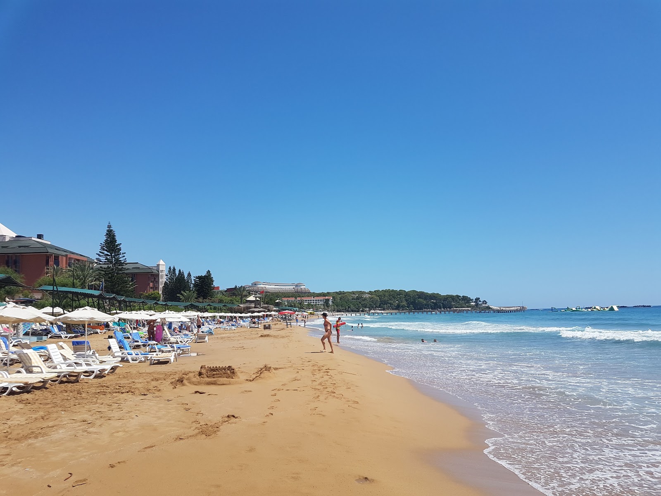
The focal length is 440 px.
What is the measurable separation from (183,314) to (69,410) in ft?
60.9

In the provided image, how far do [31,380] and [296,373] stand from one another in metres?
5.29

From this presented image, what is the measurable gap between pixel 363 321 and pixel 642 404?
69.5 metres

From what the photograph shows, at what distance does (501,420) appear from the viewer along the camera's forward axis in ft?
23.6

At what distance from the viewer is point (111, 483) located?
12.3 feet

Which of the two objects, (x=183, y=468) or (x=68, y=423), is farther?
(x=68, y=423)

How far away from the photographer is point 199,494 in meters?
3.58

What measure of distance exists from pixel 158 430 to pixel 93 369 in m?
5.28

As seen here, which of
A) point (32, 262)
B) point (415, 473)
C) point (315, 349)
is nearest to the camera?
point (415, 473)

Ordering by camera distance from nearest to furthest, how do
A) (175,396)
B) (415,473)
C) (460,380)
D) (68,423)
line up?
(415,473), (68,423), (175,396), (460,380)

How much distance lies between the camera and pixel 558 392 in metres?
9.40

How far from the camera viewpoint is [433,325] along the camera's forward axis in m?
53.2

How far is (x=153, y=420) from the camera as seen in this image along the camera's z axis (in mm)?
5805

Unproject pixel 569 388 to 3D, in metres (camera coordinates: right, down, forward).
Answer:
(5.34, 3.14, 9.86)

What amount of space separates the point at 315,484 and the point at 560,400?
22.0ft

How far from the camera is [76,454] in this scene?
4469 mm

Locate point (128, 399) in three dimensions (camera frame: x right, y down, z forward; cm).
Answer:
(-330, 247, 718)

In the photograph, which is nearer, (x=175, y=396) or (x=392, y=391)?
(x=175, y=396)

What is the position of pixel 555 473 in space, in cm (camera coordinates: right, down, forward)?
(244, 244, 479)

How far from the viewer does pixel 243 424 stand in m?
5.67

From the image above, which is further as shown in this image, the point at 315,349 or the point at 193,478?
the point at 315,349

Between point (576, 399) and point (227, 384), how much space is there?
688 centimetres

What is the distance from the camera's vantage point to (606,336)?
2817 cm
